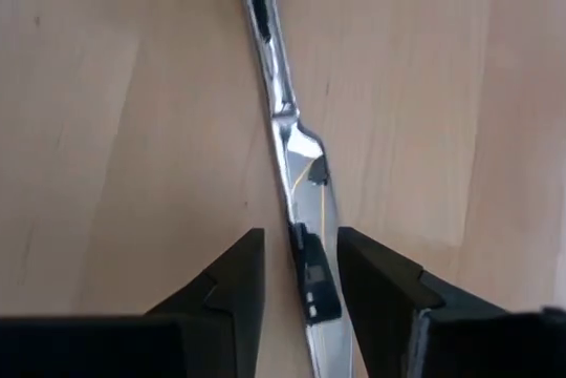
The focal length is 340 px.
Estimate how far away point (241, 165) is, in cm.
12.5
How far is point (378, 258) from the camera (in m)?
0.08
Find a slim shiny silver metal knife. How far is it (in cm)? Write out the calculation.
Position in the image: (297, 143)
Opposite edges: (282, 191), (332, 182)
Size in pixels = sqrt((332 - 282)^2 + (191 - 182)^2) = 51 px
Actual size: about 2.0 cm
Distance = focal length * actual size / size in pixels = 340 * 2.0 / 51 = 13.3 cm
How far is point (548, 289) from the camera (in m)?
0.14
